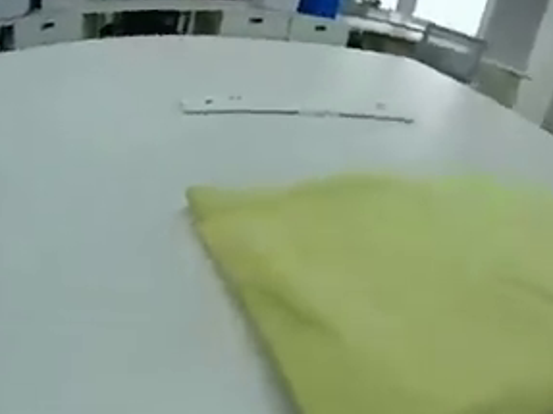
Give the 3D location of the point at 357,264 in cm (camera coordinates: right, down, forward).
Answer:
(4.4, 3.2, 21.8)

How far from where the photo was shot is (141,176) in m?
0.288

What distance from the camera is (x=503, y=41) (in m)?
3.838

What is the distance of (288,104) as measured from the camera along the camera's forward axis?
0.479 metres

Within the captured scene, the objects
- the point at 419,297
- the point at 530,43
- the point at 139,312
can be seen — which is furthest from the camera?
the point at 530,43

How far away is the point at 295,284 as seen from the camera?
0.651ft

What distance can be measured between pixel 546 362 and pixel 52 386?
0.238m

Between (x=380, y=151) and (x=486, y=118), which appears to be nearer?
(x=380, y=151)

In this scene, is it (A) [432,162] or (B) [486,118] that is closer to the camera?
(A) [432,162]

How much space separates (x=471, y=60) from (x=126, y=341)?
280.7cm

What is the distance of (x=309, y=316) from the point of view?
180 mm

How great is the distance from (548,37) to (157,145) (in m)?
4.666

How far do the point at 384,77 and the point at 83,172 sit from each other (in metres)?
0.632

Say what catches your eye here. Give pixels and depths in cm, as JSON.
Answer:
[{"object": "thin strip", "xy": [295, 112], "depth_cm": 46.2}]

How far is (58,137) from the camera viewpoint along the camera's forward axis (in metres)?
0.343

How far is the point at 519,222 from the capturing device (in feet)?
0.979

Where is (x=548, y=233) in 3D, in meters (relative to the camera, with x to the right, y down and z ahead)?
(0.229, 0.015, 0.291)

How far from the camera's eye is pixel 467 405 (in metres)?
0.143
